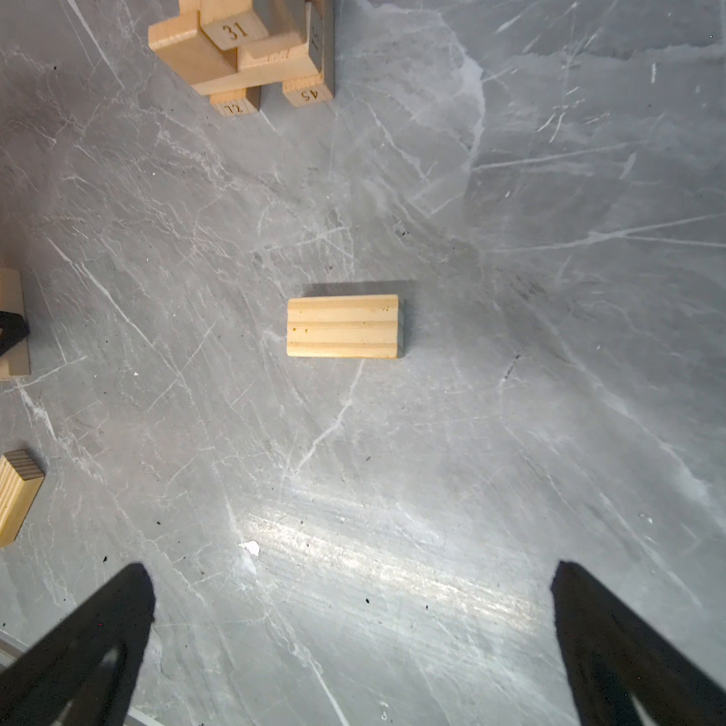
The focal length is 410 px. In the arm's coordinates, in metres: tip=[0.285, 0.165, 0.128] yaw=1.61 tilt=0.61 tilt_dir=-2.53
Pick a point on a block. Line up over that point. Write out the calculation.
Block: at (349, 326)
Going straight down, the gripper lands at: (429, 469)
Error right in the image ≈ -0.036 m
Error up in the image ≈ 0.066 m
Image right, in the arm's axes = (cos(yaw), sin(yaw)) = (cos(1.61), sin(1.61)) = (-0.039, 0.999)
Image up, in the arm's axes = (-sin(yaw), cos(yaw)) = (-0.999, -0.039)
Move = error right × image right + error up × image up = -0.036 × (-0.039, 0.999) + 0.066 × (-0.999, -0.039) = (-0.065, -0.039) m
Goal = tip + move = (0.285, 0.165) + (-0.065, -0.039) = (0.220, 0.126) m
Length of the move = √((-0.065)² + (-0.039)²) = 0.076 m
Lined up to begin with (within 0.02 m)? 0.076 ≥ 0.02, so no
